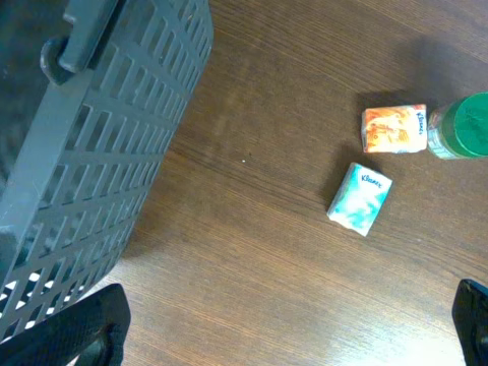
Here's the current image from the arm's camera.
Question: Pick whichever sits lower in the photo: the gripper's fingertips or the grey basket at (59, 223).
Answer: The gripper's fingertips are lower in the photo.

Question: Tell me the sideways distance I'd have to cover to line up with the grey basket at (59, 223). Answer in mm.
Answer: About 151 millimetres left.

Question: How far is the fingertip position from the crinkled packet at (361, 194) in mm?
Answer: My estimate: 306 millimetres.

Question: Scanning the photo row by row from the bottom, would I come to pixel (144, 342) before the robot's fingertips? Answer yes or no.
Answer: Yes.

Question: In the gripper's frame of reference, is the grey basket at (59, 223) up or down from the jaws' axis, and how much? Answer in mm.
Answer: Move the gripper 44 millimetres down.

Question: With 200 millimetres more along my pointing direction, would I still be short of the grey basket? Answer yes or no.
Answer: No.

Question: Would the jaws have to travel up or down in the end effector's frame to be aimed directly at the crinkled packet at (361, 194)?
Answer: You'd move down.

